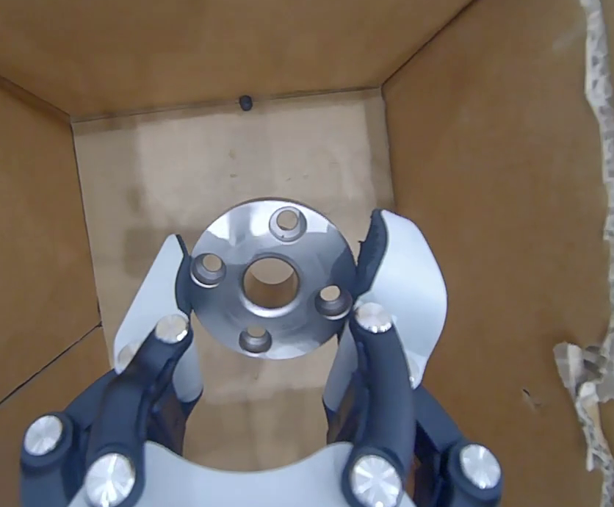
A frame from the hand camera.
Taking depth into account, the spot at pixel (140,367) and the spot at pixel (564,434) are 161 mm apart.
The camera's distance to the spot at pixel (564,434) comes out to 145 mm.
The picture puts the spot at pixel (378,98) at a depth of 248 mm.
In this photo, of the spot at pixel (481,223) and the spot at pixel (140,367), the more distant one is the spot at pixel (481,223).
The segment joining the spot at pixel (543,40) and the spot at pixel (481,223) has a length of 79 mm.
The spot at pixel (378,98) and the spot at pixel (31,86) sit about 212 mm from each other.
